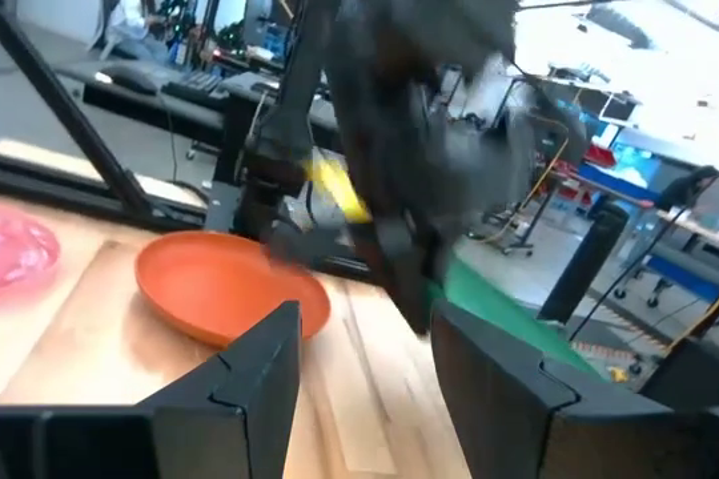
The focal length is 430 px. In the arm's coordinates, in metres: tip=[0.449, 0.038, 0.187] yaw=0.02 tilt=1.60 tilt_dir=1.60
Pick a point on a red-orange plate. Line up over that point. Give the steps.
Red-orange plate: pixel (228, 288)
Where the gripper would land: below the picture
Offset right in the picture ≈ -0.064 m
Offset up in the picture ≈ 0.322 m
Picture right, in the arm's axes = (cos(yaw), sin(yaw)) = (cos(0.02), sin(0.02)) = (1.000, 0.020)
Picture up, in the arm's axes = (-sin(yaw), cos(yaw)) = (-0.020, 1.000)
Move = offset right · picture right + offset up · picture up = -0.064 · (1.000, 0.020) + 0.322 · (-0.020, 1.000) = (-0.070, 0.321) m
Goal = tip + move = (0.449, 0.038) + (-0.070, 0.321) = (0.379, 0.359) m
Distance to move = √((-0.070)² + 0.321²) = 0.329 m
Lined up before moving (within 0.02 m)? 0.329 ≥ 0.02, so no
